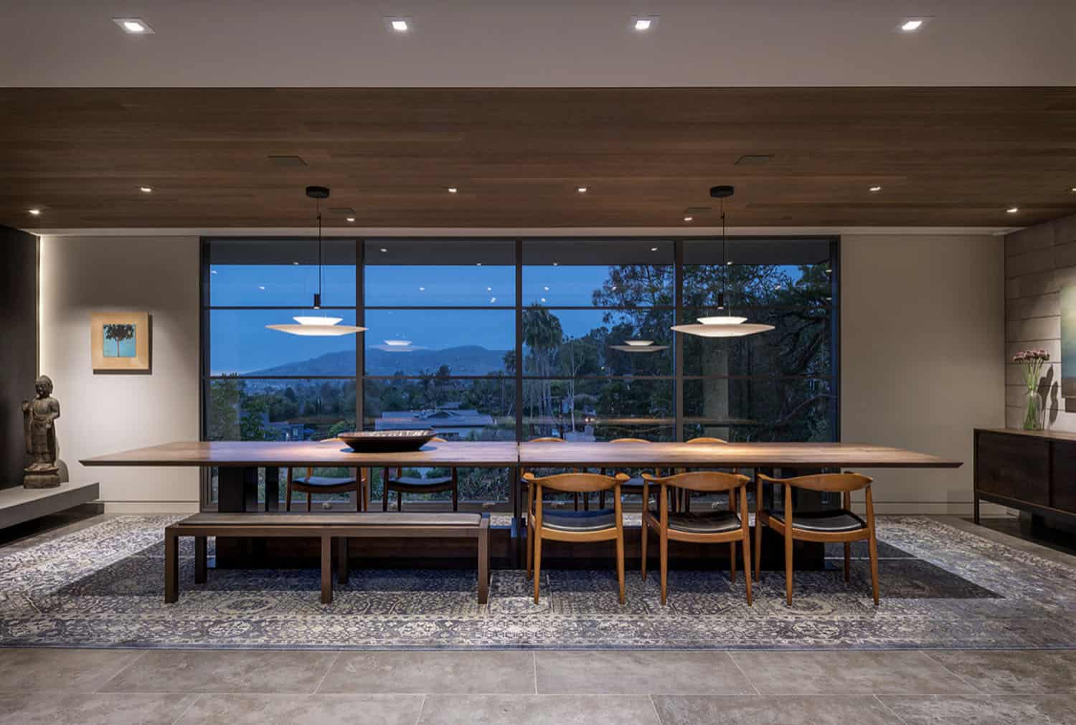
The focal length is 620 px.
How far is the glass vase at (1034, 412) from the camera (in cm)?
577.7
